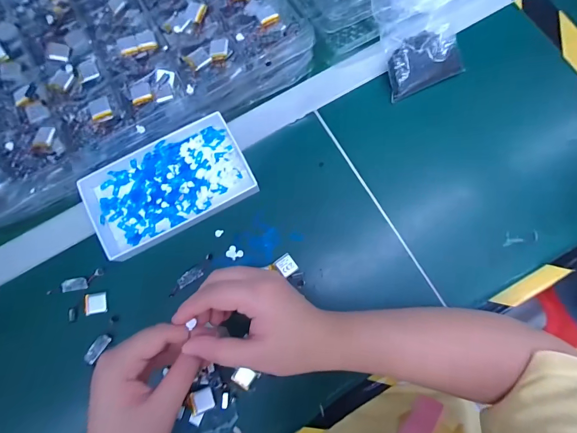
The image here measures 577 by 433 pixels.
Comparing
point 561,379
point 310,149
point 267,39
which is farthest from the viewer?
point 310,149

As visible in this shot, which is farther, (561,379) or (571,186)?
(571,186)

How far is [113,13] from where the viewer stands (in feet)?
1.288

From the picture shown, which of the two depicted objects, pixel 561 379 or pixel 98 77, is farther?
pixel 98 77

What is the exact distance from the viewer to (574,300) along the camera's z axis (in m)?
0.577

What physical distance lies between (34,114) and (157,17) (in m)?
0.176

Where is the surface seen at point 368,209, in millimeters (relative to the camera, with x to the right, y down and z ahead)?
(93, -8, 384)

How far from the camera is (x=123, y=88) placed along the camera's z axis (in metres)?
0.364

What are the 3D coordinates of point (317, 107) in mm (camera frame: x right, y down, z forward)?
(36, -133, 406)

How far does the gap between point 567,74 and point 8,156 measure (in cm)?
65.7

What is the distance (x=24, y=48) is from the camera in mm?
380

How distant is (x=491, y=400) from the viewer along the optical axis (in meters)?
0.274

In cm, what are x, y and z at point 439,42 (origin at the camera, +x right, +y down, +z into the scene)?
(17.4, -20.0, 38.2)

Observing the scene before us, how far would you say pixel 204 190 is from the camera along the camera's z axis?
1.262ft

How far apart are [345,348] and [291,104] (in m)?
0.286

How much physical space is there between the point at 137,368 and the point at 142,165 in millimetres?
235

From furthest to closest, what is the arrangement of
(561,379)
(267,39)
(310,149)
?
(310,149) → (267,39) → (561,379)

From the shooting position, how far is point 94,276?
1.217 feet

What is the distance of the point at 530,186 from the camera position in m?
0.389

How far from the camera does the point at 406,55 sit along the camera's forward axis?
382 millimetres

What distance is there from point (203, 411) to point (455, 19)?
520 millimetres

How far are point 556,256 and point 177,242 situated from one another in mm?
410
